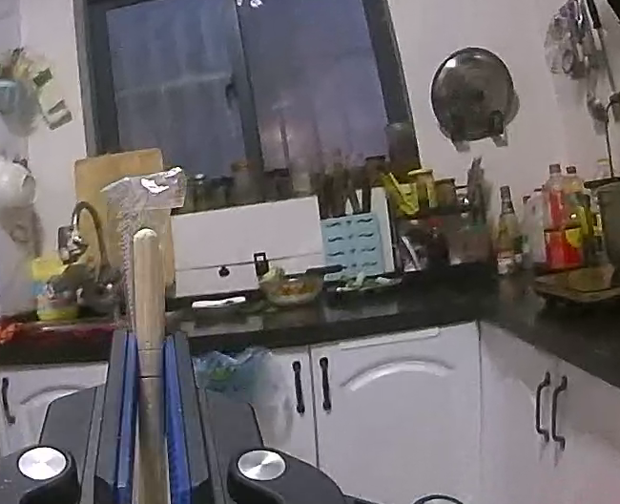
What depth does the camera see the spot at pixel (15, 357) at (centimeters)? 135.0 cm
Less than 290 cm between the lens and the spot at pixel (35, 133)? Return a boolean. true
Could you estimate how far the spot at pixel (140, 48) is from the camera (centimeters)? 207.3 cm
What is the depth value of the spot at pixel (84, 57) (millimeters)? 1940 mm
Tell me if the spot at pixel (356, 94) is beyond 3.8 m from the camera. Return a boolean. false
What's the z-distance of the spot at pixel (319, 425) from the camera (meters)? 1.357 m
